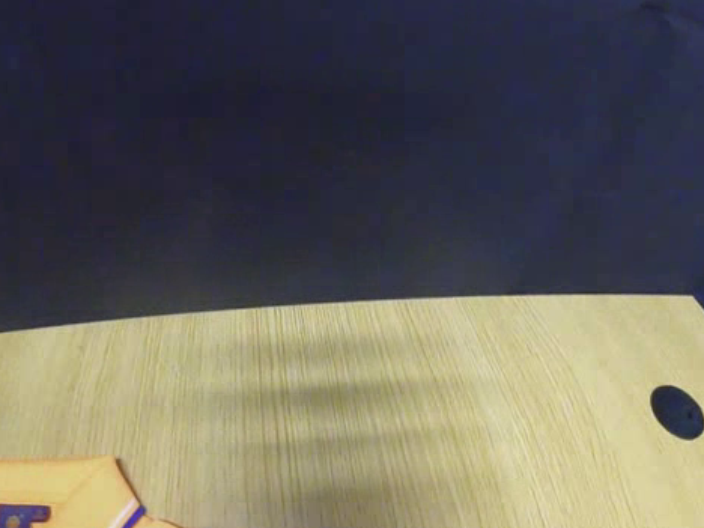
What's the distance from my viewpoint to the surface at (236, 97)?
It's roughly 24.0 centimeters from the lens.
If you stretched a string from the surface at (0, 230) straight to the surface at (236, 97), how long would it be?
Just about 18.3 centimeters.
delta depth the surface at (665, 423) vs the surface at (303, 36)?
I'd say 6.7 centimeters.
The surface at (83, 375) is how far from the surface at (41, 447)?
Around 7.0 centimeters.
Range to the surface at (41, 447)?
Roughly 23.6 centimeters from the viewpoint.
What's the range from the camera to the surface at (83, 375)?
29.3 centimeters.
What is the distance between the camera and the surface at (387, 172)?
Roughly 29.2 centimeters from the viewpoint.
